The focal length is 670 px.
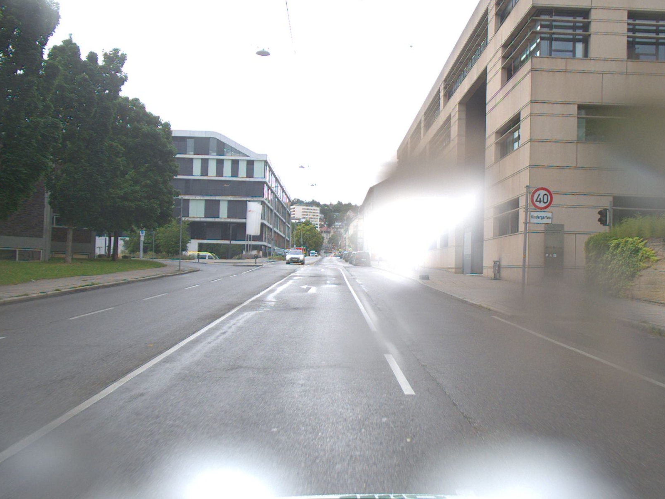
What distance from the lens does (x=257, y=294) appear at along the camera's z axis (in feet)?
73.5

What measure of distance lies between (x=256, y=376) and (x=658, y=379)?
5132mm

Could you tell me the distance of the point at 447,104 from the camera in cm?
5876

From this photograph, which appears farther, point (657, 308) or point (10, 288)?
point (10, 288)

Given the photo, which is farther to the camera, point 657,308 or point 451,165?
point 451,165

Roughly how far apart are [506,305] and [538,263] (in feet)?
43.3

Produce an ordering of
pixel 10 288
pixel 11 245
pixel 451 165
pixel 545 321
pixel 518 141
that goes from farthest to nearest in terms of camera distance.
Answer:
pixel 451 165 > pixel 11 245 > pixel 518 141 > pixel 10 288 > pixel 545 321

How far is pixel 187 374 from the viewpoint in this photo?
26.9ft

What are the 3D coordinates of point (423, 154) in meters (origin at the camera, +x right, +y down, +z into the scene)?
(10.14, -10.09, 74.18)

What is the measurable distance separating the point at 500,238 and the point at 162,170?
2852cm

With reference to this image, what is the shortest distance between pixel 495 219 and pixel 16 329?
30.8m

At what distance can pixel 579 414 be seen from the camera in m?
6.40

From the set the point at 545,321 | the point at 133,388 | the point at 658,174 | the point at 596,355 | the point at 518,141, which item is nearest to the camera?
the point at 133,388

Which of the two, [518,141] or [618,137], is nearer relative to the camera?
[618,137]

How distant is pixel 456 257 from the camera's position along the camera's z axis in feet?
168

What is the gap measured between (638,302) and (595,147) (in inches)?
556

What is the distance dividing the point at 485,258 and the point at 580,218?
9.62 metres

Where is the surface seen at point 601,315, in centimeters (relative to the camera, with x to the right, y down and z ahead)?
(689, 162, 1698)

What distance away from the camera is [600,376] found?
28.2 feet

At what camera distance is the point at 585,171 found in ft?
105

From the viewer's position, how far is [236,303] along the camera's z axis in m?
18.8

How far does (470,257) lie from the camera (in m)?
47.6

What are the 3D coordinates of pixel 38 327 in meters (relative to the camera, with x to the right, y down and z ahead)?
(-5.57, 1.42, 12.96)
